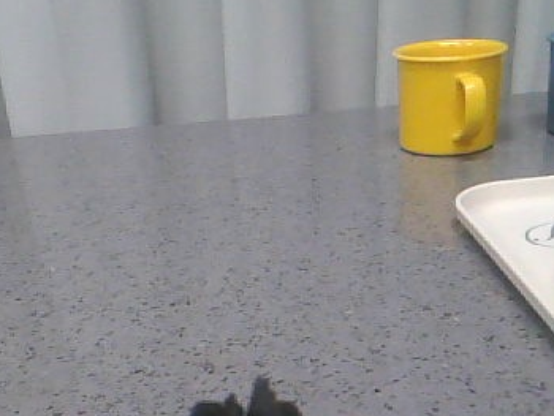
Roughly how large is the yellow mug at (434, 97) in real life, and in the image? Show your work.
Physical span ≈ 6.8 cm
Edge pixels: (399, 97), (499, 97)
Span in pixels = 499 − 399 = 100 px
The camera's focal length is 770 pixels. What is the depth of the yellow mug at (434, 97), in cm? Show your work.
Depth = focal length × physical span / span in pixels = 770 × 6.8 / 100 = 52.4 cm
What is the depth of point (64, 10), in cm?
67.2
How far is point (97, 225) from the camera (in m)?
0.479
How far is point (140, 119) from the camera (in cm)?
71.8
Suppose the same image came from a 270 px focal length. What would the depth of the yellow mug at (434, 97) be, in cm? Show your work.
Depth = focal length × physical span / span in pixels = 270 × 6.8 / 100 = 18.4 cm
